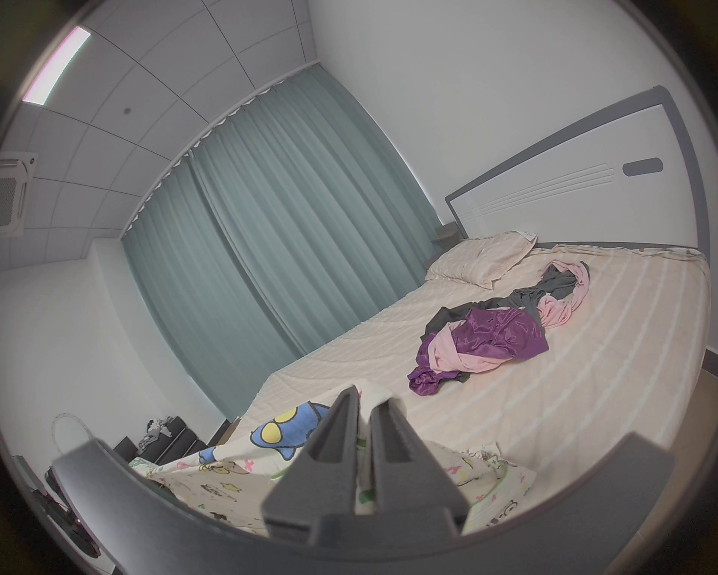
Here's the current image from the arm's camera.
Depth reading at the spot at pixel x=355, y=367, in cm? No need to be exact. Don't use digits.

Eighty-nine centimetres

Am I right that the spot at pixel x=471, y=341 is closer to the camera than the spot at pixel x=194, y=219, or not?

Yes

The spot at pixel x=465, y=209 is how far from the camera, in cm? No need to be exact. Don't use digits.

One hundred nineteen centimetres

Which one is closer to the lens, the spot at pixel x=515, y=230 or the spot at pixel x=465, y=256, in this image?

The spot at pixel x=515, y=230

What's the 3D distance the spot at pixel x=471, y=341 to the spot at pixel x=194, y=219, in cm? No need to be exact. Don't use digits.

Two hundred forty centimetres

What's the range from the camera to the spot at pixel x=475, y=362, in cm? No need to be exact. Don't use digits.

Forty-three centimetres

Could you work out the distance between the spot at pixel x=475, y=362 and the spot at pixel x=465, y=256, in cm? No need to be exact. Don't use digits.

Eighty-three centimetres

